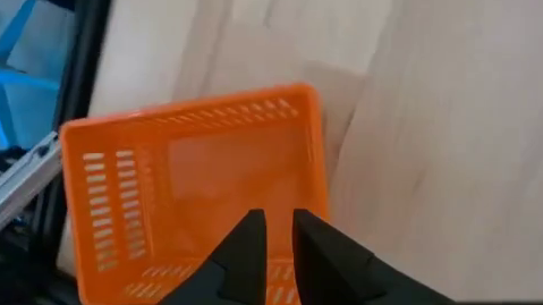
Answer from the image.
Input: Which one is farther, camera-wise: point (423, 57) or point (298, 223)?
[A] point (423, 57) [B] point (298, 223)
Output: A
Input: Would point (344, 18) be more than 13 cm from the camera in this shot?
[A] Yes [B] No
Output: A
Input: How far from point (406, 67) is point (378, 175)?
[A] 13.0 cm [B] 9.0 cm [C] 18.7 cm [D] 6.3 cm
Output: D
